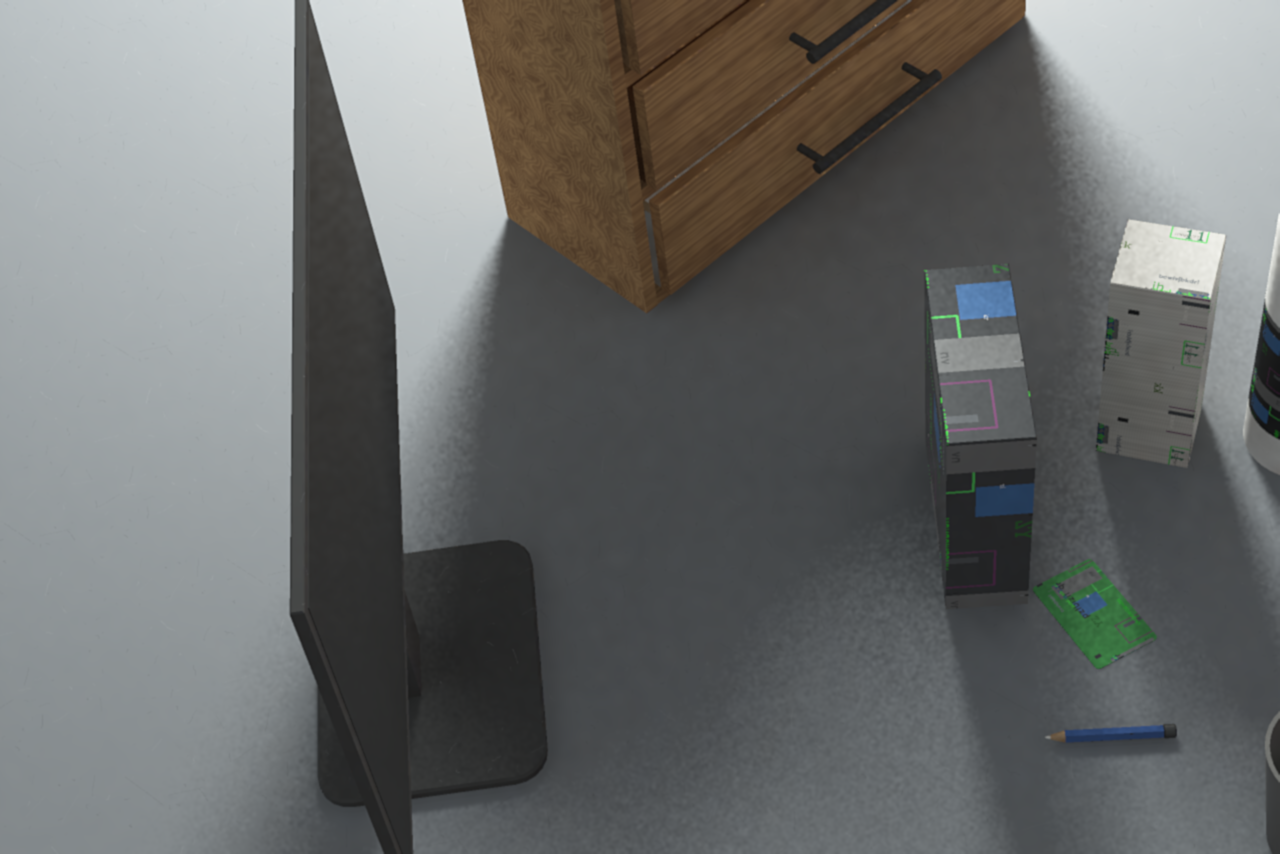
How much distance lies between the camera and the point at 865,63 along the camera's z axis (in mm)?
1908

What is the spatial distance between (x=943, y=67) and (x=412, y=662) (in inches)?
30.23

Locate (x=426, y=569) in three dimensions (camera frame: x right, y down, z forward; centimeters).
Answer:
(-16.7, 11.2, 172.8)

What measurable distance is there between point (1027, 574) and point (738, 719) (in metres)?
0.239

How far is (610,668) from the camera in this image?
1663mm

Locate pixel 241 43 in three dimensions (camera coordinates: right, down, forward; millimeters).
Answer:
(-394, -379, 2178)

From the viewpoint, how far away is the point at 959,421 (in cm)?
152.4

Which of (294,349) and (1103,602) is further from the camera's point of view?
(1103,602)

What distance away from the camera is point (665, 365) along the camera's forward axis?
185.1 centimetres

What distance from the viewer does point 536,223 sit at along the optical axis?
6.386 ft

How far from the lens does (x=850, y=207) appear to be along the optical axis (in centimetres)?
194.7

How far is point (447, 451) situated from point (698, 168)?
31.2 cm

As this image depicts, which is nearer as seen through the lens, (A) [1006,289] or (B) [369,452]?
(B) [369,452]

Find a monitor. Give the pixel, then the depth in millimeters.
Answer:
[361, 529], 1403 millimeters

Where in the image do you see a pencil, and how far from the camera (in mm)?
(1115,733), 1572 mm

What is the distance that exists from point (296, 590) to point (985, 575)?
0.634 metres

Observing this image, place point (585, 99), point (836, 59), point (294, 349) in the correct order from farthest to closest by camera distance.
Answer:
point (836, 59) > point (585, 99) > point (294, 349)

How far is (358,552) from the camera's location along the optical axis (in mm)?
1377

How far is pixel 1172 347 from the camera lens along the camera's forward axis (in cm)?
162.7
